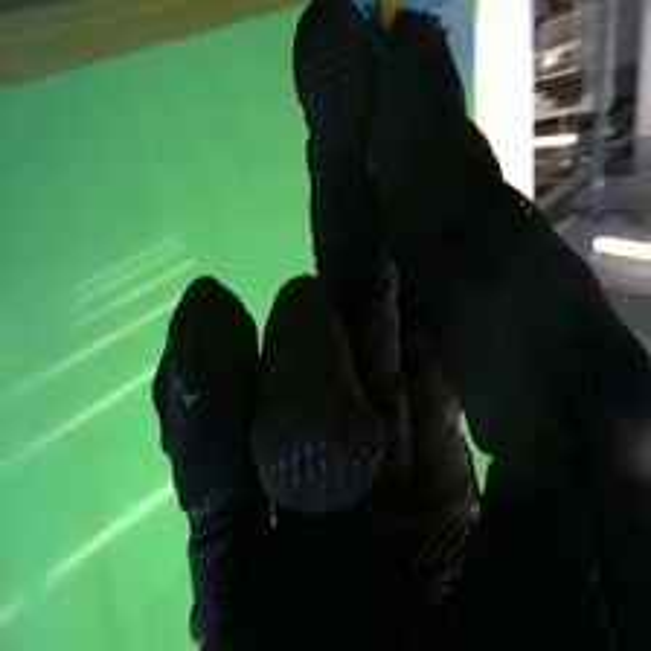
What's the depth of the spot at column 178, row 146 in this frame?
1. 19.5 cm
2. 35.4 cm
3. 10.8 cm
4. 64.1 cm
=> 4
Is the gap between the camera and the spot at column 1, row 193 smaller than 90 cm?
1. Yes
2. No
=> 1
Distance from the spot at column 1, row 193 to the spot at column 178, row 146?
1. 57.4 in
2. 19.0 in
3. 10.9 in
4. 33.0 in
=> 3
